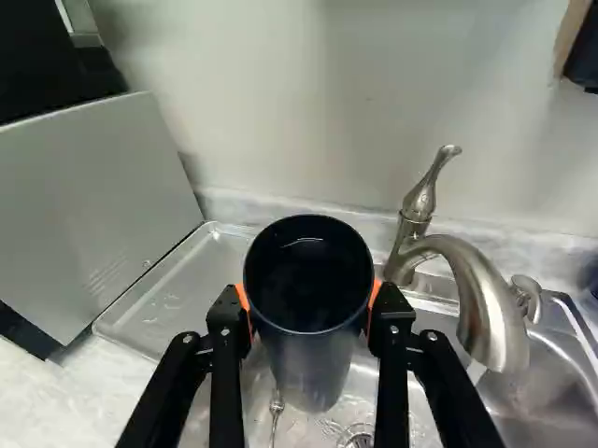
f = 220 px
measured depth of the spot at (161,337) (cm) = 36.7
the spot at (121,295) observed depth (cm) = 40.6
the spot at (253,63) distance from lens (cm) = 37.9
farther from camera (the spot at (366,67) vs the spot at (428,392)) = spot at (366,67)
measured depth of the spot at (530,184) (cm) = 36.5
